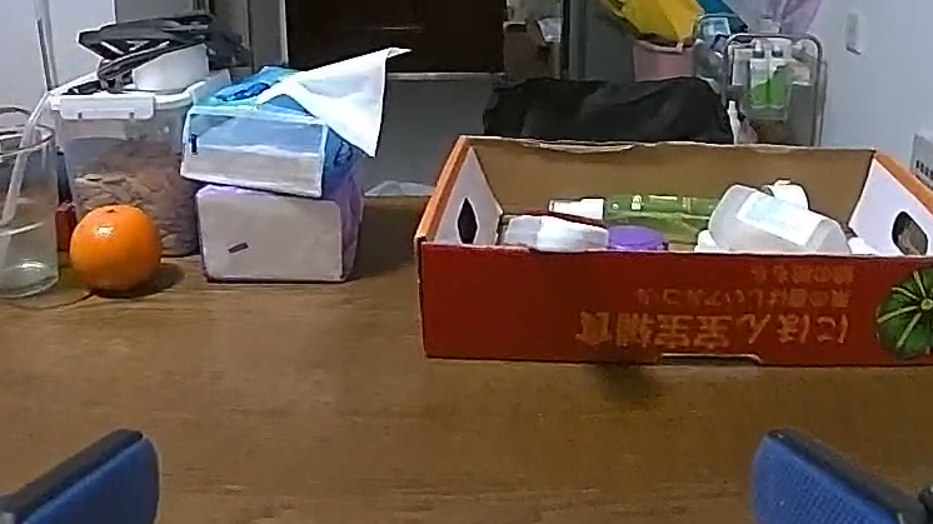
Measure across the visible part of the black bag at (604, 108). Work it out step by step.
Actual size ≈ 46.0 cm
Opposite edges: (487, 108), (724, 110)
Apparent size = sqrt((724 - 487)^2 + (110 - 108)^2) = 237 px
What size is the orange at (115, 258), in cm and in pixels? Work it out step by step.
Actual size ≈ 6.0 cm
Opposite edges: (115, 205), (115, 293)
Apparent size = 293 - 205 = 88 px
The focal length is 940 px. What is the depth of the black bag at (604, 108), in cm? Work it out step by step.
Distance from the camera = focal length * actual size / apparent size = 940 * 46.0 / 237 = 182.4 cm
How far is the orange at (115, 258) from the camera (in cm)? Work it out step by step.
Distance from the camera = focal length * actual size / apparent size = 940 * 6.0 / 88 = 64.1 cm
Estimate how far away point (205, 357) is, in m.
0.533
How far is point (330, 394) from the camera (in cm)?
49.4
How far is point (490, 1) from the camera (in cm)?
488.3
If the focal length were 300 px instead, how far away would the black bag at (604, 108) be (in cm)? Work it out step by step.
Distance from the camera = focal length * actual size / apparent size = 300 * 46.0 / 237 = 58.2 cm
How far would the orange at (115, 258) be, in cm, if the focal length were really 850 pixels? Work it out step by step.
Distance from the camera = focal length * actual size / apparent size = 850 * 6.0 / 88 = 58.0 cm
